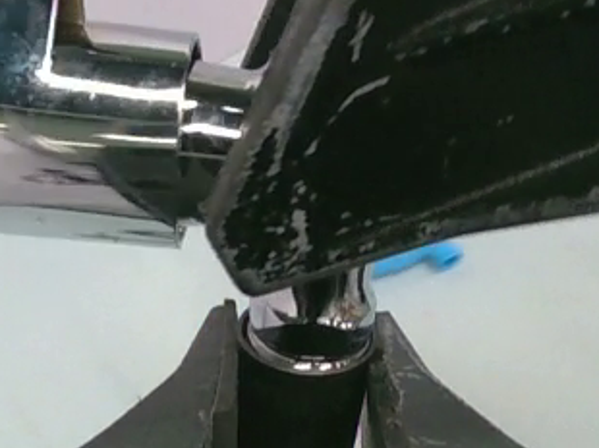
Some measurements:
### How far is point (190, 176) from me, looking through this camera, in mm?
Its depth is about 92 millimetres.

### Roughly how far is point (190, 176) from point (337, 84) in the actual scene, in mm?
I get 22 millimetres.

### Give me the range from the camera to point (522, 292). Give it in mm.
522 millimetres or so.

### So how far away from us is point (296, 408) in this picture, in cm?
About 12.0 centimetres from the camera.

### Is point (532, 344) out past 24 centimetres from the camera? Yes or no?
yes

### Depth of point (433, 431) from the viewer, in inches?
Maybe 3.5 inches.

